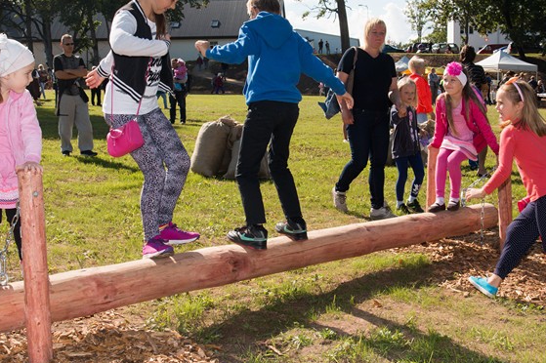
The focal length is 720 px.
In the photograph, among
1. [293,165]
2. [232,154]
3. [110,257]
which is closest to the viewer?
[110,257]

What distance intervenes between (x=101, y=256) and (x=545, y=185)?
402 centimetres

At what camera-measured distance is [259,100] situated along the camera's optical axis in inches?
222

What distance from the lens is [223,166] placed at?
11.4 m

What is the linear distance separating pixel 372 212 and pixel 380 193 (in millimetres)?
237

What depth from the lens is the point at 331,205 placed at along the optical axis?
9479mm

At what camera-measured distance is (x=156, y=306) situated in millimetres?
5691

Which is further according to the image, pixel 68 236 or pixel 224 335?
pixel 68 236

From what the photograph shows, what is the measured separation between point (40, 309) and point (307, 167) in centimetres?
884

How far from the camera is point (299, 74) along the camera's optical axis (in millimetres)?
5851

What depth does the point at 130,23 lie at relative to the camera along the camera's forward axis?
5.16m

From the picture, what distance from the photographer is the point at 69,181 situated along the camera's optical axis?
10880mm

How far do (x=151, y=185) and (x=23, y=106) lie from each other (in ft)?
3.72

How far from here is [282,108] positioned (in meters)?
5.69

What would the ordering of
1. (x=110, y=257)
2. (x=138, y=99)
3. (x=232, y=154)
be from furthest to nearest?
(x=232, y=154) > (x=110, y=257) > (x=138, y=99)

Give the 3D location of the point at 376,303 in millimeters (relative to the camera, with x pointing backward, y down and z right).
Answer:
(-5711, 964, 815)

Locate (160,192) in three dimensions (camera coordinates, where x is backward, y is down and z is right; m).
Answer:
(-5.49, 0.09, -0.86)

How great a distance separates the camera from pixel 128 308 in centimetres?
562

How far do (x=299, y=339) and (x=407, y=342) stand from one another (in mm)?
725

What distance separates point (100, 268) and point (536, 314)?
326cm

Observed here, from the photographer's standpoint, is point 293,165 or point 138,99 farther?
point 293,165

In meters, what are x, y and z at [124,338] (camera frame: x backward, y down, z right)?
(-4.91, 1.06, -1.01)

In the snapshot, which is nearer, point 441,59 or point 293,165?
point 293,165
